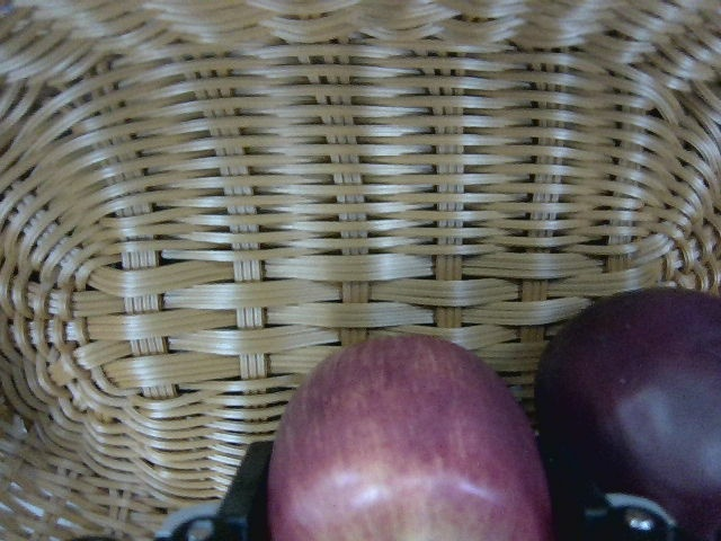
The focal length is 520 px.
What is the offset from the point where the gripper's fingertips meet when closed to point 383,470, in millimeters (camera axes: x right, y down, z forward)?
(-7, -14, -45)

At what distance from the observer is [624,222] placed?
6.94 inches

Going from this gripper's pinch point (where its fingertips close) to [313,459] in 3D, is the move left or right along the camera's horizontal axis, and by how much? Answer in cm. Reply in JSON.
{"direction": "left", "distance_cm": 2.3}

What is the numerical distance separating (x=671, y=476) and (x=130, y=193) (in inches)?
6.40

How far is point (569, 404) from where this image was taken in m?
0.145

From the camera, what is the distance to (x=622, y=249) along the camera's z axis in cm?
17.7

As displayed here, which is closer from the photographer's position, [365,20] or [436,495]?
[436,495]

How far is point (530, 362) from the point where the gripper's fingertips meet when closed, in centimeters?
6.1

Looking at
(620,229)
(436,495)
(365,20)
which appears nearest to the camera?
(436,495)

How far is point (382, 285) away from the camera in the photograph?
0.571ft

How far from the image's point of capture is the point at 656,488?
124mm

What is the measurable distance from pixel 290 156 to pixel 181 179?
3.3 centimetres

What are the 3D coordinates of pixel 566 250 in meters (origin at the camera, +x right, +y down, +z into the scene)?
(0.069, -0.007, 0.177)

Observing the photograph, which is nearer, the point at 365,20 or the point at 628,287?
the point at 365,20

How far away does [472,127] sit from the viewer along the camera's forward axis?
0.163 m

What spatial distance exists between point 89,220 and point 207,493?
107 mm

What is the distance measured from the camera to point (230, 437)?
0.185 meters

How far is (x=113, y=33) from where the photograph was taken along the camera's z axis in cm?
13.7

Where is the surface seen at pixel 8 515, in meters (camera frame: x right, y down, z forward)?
(-0.116, 0.080, 0.169)

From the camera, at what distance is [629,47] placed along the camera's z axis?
0.512 ft

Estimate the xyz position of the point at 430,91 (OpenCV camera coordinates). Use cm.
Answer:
(2.0, -5.4, 15.7)

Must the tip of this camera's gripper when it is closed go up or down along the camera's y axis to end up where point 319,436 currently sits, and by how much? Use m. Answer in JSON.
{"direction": "up", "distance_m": 0.018}

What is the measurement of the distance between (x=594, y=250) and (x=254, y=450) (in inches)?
4.95

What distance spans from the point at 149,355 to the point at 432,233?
101 millimetres

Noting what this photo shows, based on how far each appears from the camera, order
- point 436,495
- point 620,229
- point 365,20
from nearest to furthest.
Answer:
point 436,495 → point 365,20 → point 620,229

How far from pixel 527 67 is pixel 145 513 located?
0.659 feet
